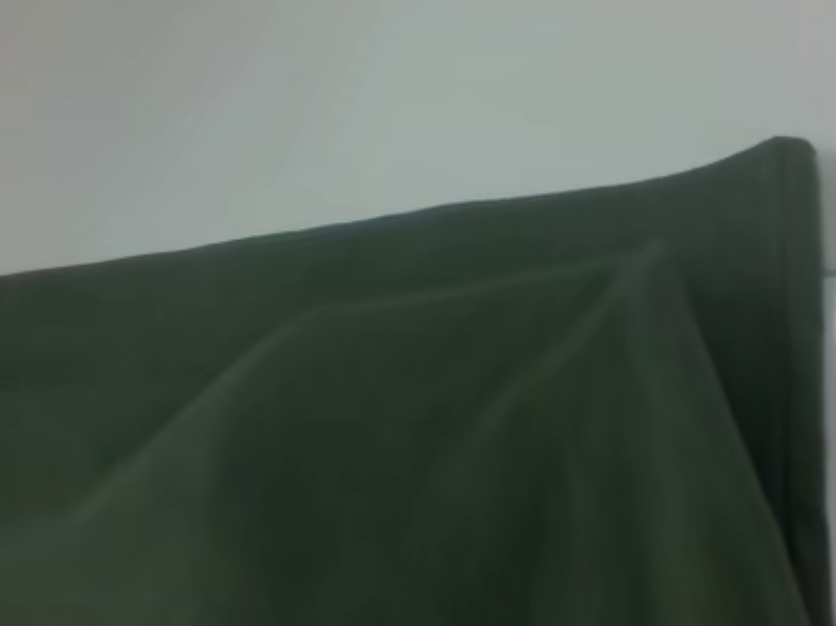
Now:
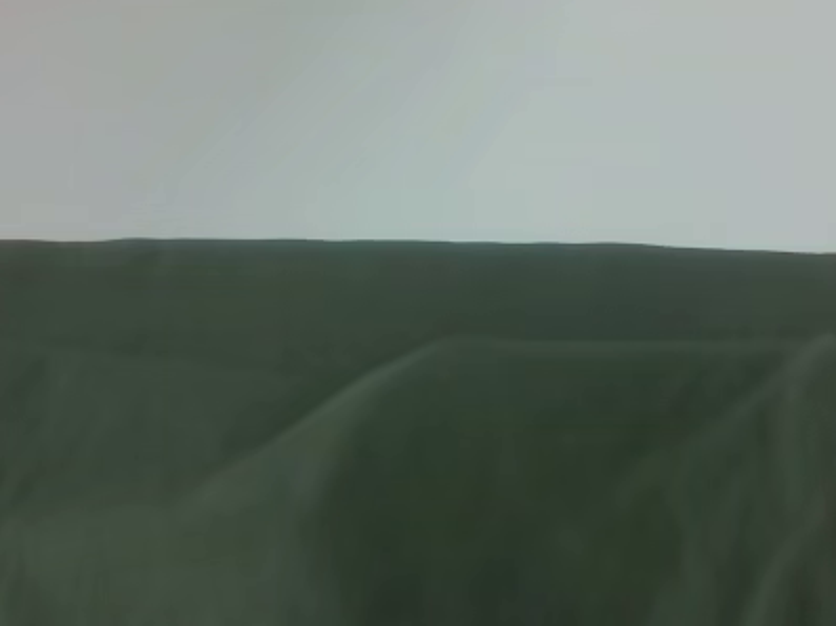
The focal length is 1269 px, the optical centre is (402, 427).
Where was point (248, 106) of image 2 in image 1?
[81, 127]
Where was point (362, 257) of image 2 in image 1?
[213, 280]
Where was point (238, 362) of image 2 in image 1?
[96, 408]
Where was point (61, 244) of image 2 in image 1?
out of view
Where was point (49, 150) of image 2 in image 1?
out of view
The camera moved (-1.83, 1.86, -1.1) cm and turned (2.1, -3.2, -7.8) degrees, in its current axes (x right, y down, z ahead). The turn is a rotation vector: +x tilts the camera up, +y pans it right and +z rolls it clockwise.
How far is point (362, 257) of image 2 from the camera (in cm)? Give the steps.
In image 1: (213, 280)
Lens distortion: small
Corrected for the turn = (213, 280) rotated by (-2.1, 3.2, 7.8) degrees = (304, 308)
Parallax in x = 304 - 362 = -58 px
Pixels from centre = 304 - 402 = -98 px
Depth = (focal length · move right - pixels from centre · move ahead) / parallax = (1269 · (-1.83) - (-98) · (-1.1)) / (-58) = (-2322.27 - 107.8) / (-58) = -2430.07 / (-58) = 41.9 cm
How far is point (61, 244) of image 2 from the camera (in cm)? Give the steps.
In image 1: out of view, so can't triangulate
Depth by eye ≈ 48.4 cm
